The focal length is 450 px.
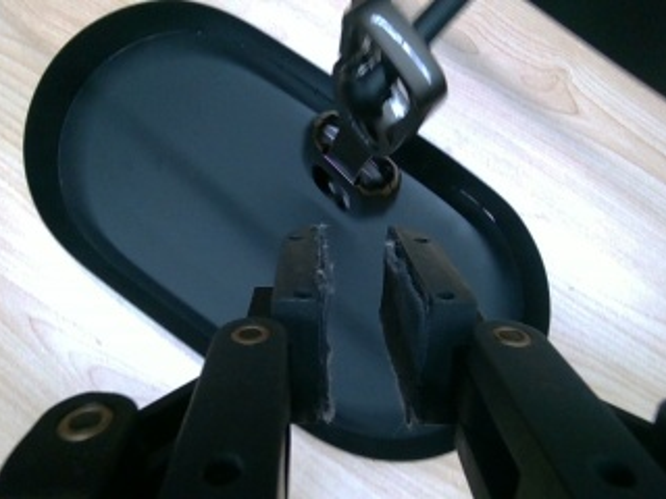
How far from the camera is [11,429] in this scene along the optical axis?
249mm

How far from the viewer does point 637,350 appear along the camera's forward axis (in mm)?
255

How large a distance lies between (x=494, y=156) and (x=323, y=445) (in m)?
0.19

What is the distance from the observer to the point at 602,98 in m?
0.26

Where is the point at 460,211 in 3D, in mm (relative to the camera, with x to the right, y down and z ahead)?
(71, -21, 255)

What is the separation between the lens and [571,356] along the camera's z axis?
0.26 metres

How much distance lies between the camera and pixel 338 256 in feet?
0.83

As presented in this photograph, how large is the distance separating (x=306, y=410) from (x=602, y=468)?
45 mm

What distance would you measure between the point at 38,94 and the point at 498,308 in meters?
0.27

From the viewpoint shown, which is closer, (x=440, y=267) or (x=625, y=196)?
(x=440, y=267)

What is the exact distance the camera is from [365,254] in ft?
0.83

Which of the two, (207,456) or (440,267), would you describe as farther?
(440,267)

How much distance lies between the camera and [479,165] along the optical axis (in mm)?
261

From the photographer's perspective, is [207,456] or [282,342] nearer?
[207,456]

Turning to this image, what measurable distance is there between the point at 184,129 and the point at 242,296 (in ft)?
0.33

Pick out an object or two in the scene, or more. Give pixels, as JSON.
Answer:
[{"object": "metal keyring clip", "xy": [381, 80]}]

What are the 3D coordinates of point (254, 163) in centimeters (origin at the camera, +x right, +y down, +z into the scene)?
(-4.4, -4.9, 25.6)

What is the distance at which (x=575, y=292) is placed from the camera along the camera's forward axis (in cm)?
25.7
